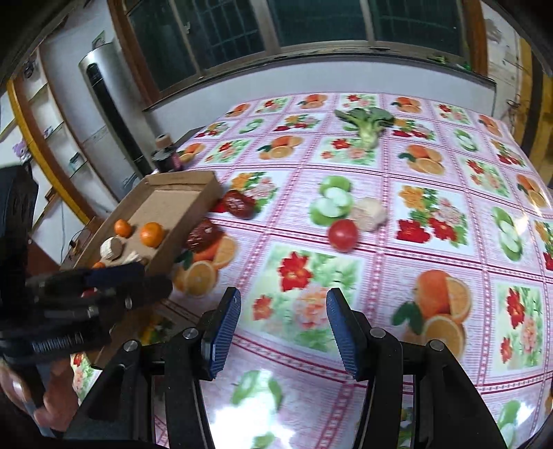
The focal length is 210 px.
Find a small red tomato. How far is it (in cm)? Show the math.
Pixel: (342, 232)
Edges: (336, 221), (350, 250)
Size in pixels = sqrt((350 - 336)**2 + (250 - 221)**2) = 32 px
Physical size ~ 3.0 cm
Distance = focal length * physical size / size in pixels = 210 * 3.0 / 32 = 19.7 cm
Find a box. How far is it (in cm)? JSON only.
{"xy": [175, 200], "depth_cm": 32.7}
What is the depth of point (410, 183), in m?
0.23
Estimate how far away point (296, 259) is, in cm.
20.9
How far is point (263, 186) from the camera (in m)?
0.29
